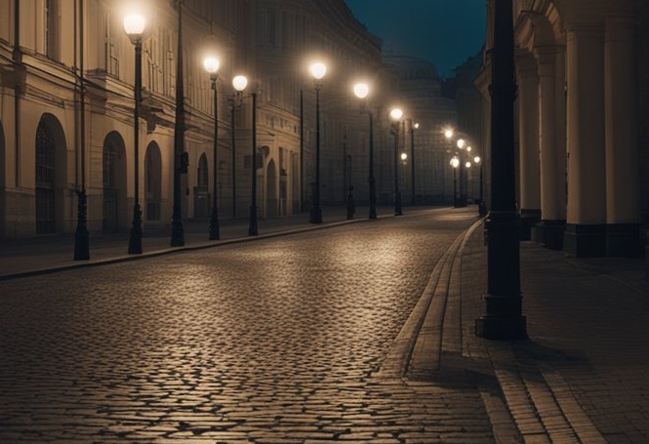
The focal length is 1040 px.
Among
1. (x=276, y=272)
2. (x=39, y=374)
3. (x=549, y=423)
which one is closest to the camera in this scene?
(x=549, y=423)

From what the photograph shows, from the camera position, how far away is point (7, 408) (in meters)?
6.21

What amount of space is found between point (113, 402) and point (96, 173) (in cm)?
2935

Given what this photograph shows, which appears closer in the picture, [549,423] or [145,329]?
[549,423]

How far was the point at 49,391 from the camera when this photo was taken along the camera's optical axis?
675 centimetres

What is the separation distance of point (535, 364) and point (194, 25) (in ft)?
141

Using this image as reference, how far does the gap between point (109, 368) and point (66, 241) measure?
2197 centimetres

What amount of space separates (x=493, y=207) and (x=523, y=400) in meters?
3.16

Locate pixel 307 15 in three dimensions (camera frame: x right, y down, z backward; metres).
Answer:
(-1.17, -14.60, -72.58)

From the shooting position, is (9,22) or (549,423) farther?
(9,22)

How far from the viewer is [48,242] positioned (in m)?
27.9

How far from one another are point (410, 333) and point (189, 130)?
124ft

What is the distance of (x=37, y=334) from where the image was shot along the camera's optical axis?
962cm

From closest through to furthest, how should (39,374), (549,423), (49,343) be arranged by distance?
1. (549,423)
2. (39,374)
3. (49,343)

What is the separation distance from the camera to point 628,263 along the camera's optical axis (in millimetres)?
17310

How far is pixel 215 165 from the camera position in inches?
1479

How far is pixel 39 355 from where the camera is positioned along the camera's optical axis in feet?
27.2

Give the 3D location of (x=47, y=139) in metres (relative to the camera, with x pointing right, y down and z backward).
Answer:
(-8.81, -2.63, -32.47)

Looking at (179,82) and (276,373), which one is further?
(179,82)

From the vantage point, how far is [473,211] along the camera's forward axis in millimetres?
71664

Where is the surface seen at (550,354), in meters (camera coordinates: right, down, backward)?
(1.70, 1.00, -8.00)

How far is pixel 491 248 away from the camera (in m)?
9.20

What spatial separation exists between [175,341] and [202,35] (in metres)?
42.4
